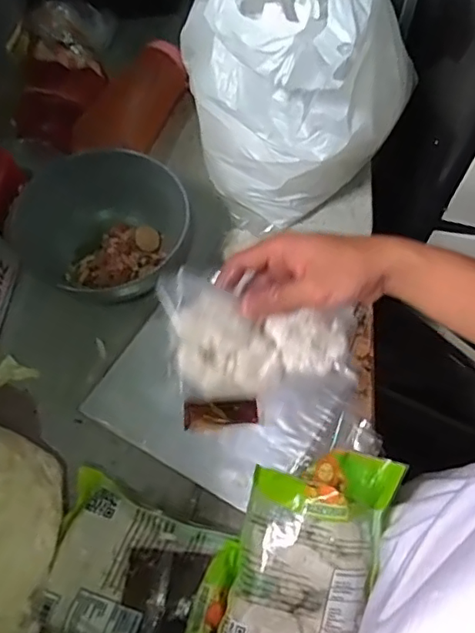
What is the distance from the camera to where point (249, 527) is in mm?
478

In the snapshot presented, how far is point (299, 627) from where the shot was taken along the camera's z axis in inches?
17.66

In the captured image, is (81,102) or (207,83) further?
(81,102)

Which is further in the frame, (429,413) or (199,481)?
(429,413)

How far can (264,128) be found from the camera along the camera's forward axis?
1.916 ft

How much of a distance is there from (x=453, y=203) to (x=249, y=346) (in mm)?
316

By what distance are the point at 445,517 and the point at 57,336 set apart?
406 mm

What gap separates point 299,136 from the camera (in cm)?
58.3

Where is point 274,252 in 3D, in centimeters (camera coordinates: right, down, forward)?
(3.0, -4.8, 44.1)

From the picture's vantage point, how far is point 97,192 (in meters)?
0.612

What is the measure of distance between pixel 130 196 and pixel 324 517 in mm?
371

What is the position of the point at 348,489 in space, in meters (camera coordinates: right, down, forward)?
(0.101, 0.154, 0.508)

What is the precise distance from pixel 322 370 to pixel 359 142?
0.284 meters

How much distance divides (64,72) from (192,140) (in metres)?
0.158

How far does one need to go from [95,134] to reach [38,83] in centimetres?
8.4

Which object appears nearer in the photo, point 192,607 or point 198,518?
point 192,607

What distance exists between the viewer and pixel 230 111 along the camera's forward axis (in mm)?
590

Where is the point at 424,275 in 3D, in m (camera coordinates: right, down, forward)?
(0.142, -0.031, 0.425)

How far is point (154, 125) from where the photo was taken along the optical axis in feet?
2.307

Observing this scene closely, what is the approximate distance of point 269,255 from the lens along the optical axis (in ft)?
1.450

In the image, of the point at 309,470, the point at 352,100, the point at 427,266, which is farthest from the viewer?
the point at 352,100

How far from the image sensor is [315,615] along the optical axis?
1.542ft

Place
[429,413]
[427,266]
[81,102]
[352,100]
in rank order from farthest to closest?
[429,413] > [81,102] > [352,100] > [427,266]
